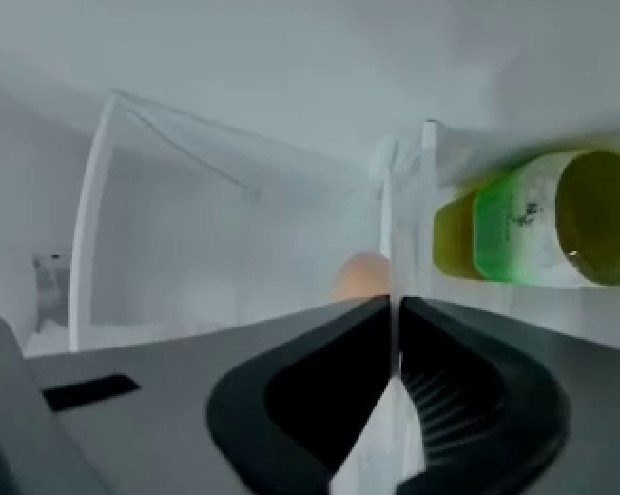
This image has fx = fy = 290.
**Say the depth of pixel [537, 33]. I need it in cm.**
Its depth is about 6 centimetres.

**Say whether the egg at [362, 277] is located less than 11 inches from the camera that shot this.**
yes

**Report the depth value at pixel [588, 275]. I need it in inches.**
I'd estimate 4 inches.

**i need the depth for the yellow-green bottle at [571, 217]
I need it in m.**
I'd say 0.11 metres.

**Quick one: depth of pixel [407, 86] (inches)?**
I'd estimate 4 inches.

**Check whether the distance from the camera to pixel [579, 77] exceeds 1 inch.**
yes

